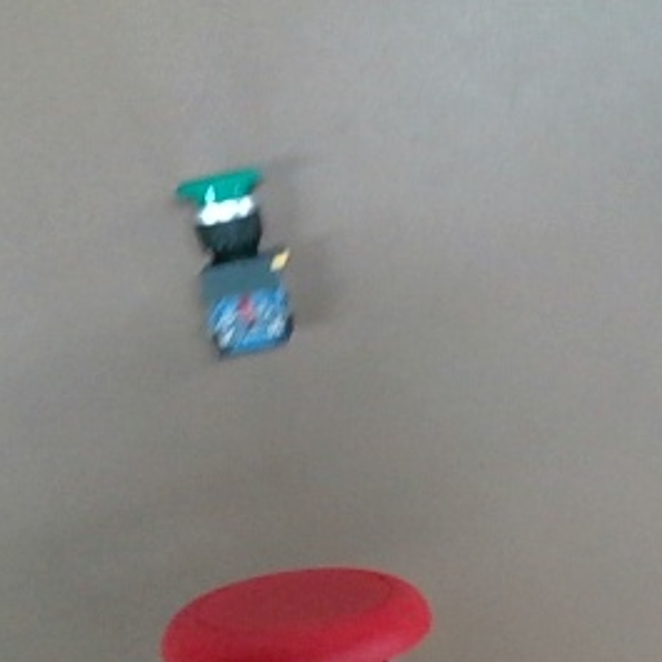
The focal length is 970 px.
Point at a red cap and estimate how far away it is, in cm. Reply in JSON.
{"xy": [301, 640], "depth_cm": 13.7}
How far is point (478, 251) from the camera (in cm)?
45.1
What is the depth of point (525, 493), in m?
0.482
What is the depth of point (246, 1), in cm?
42.3
